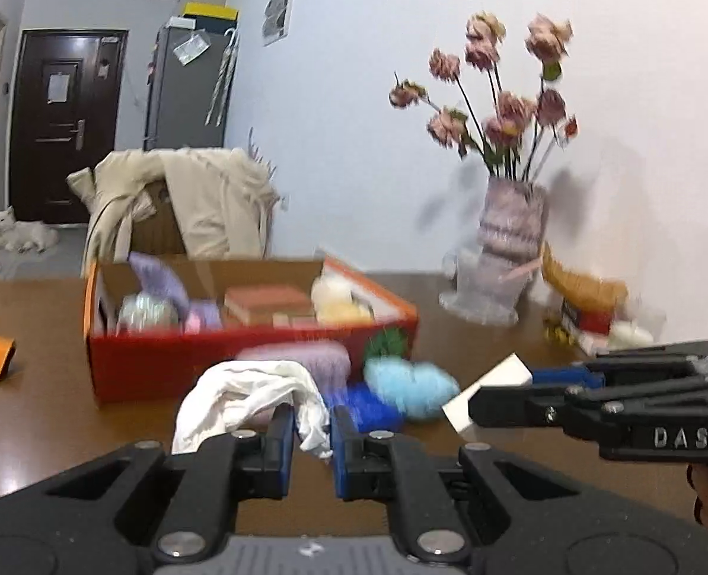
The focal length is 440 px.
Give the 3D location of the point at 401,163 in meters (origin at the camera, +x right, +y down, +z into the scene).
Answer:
(0.149, -0.377, 1.312)

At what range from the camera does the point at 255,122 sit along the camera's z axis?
2409 millimetres

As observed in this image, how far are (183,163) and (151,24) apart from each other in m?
3.871

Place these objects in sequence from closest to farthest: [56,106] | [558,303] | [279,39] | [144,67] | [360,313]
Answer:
[360,313], [558,303], [279,39], [56,106], [144,67]

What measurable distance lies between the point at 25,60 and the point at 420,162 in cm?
441.8

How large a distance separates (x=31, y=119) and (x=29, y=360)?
457.2 cm

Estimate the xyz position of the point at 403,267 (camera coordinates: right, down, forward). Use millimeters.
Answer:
(149, -62, 1327)

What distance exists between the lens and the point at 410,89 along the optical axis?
0.886m

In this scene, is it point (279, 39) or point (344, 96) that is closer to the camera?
point (344, 96)

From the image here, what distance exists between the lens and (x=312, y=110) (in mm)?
1804

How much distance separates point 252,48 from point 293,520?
2846 mm

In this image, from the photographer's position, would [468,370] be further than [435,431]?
Yes

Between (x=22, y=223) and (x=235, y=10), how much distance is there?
8.412 feet

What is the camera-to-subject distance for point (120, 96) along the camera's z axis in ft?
12.544

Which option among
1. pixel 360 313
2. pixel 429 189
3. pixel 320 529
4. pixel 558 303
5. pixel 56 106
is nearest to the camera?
pixel 320 529

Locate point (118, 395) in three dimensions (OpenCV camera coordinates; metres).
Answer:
(-0.198, 0.091, 0.329)

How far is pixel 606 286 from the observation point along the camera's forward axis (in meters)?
0.712

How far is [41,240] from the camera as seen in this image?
10.293 ft

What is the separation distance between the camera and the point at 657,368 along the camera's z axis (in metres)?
0.184

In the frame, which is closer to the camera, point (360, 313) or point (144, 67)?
point (360, 313)

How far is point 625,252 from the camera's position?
724 millimetres

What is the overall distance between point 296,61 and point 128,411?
6.522 feet

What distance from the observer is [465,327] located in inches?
26.44
